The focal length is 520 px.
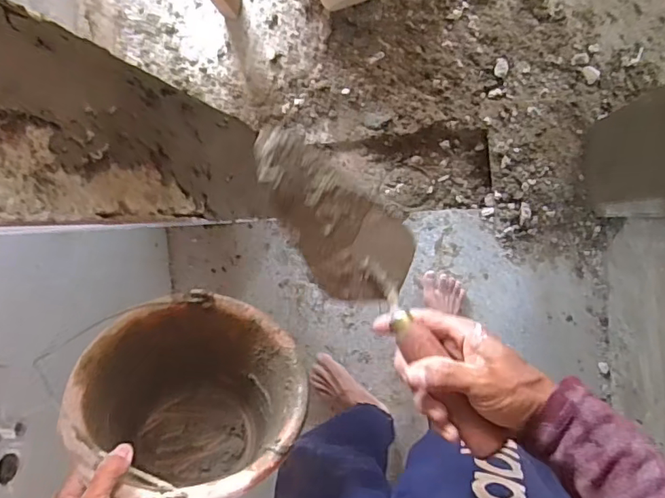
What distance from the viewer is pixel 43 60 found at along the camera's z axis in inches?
18.42

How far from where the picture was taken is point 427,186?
1.200 m

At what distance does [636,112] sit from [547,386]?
2.210 ft

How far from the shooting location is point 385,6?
1138mm

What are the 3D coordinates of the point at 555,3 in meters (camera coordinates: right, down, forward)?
(0.480, -0.530, 1.078)

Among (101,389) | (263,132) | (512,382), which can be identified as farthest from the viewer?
(101,389)

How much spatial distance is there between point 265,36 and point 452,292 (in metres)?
0.740

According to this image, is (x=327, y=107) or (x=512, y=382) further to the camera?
(x=327, y=107)

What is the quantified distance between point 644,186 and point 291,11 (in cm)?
85.0

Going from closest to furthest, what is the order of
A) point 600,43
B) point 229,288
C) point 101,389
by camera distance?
point 101,389
point 600,43
point 229,288

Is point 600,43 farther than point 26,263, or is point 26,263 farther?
point 600,43

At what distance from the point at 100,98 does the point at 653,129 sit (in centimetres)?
76.4

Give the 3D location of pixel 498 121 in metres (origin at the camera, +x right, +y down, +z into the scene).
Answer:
(0.367, -0.282, 1.112)

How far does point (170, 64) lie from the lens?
4.189 feet

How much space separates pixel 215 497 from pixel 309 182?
32.8cm

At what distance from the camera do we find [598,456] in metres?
0.347

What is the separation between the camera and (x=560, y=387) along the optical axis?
0.376 meters

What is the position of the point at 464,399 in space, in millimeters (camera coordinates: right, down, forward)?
(101, 115, 387)

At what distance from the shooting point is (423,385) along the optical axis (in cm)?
38.1

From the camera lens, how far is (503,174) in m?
1.121

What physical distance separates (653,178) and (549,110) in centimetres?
36.5

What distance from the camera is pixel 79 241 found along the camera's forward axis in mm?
1008

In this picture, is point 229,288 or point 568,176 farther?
point 229,288
